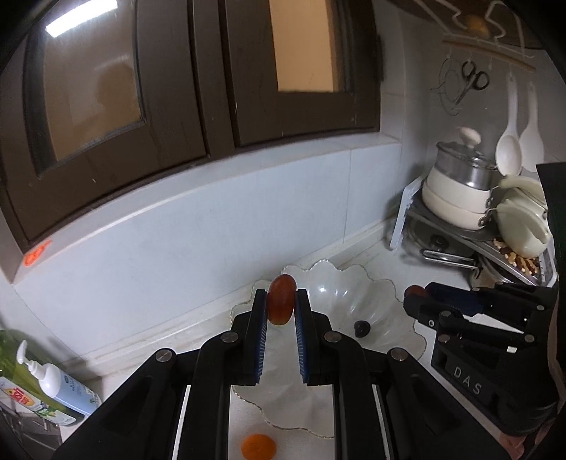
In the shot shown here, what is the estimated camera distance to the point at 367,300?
0.339 m

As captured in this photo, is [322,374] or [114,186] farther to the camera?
[114,186]

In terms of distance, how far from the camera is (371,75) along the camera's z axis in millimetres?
342

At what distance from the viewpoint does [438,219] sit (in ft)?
1.144

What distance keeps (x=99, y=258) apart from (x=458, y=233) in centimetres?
57.0

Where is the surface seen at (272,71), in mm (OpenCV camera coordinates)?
(-12, -255, 256)

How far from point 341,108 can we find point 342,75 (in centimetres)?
8.0

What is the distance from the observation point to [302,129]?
1.109 feet

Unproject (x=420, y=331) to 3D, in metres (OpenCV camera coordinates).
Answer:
(0.251, 0.163, 0.306)

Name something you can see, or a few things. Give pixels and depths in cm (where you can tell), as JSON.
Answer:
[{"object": "orange fruit", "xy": [257, 447]}, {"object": "small reddish-brown oval fruit", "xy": [281, 305], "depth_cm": 11.5}]

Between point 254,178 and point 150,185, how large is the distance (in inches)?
5.66

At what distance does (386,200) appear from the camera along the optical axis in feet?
1.538

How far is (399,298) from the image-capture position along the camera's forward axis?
37.1 centimetres

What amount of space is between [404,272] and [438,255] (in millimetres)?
89

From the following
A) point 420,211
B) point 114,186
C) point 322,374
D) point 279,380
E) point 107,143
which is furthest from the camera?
point 420,211

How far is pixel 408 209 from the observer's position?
39.4 centimetres

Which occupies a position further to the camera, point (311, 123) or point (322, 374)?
point (311, 123)

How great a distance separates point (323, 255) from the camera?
0.421 meters
